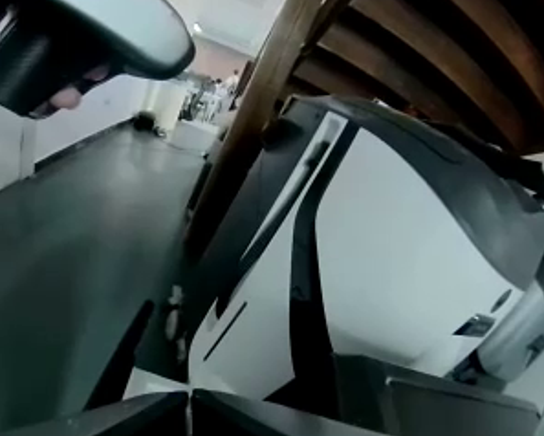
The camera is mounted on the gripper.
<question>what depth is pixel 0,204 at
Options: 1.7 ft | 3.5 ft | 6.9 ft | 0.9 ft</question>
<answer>3.5 ft</answer>
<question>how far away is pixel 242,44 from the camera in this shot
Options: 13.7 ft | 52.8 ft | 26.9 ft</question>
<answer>13.7 ft</answer>
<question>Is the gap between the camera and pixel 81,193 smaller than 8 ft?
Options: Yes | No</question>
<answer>Yes</answer>
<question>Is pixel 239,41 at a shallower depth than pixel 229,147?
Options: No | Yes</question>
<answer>No</answer>
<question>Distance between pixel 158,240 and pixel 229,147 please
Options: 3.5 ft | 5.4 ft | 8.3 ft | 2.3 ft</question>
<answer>2.3 ft</answer>
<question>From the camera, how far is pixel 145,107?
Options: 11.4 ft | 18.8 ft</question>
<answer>11.4 ft</answer>
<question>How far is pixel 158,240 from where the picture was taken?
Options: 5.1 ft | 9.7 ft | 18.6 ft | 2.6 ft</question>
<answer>5.1 ft</answer>
